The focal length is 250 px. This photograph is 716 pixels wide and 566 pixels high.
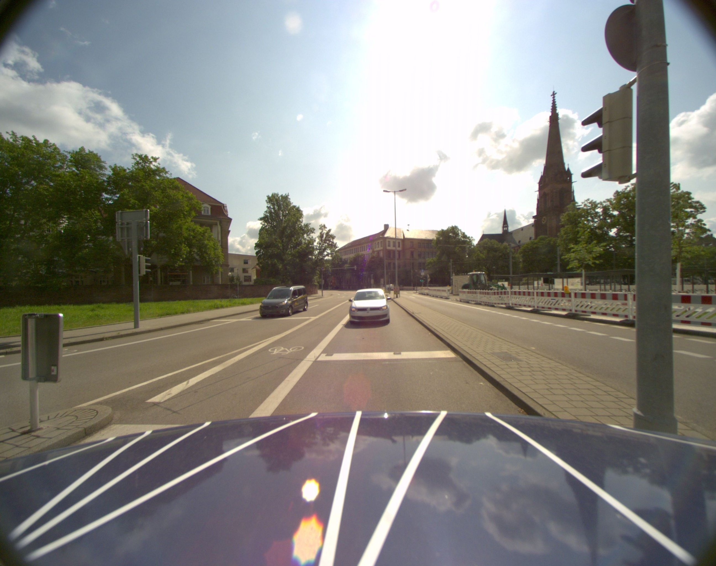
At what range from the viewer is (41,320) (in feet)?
41.4

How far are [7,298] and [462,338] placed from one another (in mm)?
46992

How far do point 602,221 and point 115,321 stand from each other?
242ft

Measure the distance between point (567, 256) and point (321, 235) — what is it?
1775 inches

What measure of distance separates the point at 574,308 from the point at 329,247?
45024 mm

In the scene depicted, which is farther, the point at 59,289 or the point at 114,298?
the point at 114,298

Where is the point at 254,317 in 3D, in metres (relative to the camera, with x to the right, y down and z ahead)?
(-6.51, 1.99, 15.64)

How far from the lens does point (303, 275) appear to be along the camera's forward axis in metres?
49.9

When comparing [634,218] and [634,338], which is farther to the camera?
[634,218]

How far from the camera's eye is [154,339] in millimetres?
9596

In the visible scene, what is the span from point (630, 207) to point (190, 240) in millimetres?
76024

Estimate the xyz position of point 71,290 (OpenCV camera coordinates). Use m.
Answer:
(-34.50, 0.56, 30.12)

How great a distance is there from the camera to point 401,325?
397 inches

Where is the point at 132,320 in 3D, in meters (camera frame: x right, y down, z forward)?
(-11.82, 1.81, 13.12)

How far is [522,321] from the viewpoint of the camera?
1106 centimetres

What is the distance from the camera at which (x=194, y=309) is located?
18.0 meters

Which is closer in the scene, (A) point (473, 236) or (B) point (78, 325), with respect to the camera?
(B) point (78, 325)

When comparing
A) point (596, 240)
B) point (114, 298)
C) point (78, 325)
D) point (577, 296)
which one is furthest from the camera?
point (596, 240)

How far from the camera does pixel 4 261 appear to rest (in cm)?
2513

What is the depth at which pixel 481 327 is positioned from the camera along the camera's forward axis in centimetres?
908

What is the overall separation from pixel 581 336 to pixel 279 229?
53.8 meters

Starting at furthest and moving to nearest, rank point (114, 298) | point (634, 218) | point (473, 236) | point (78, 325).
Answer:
point (473, 236), point (634, 218), point (114, 298), point (78, 325)

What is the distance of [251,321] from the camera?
1421 cm
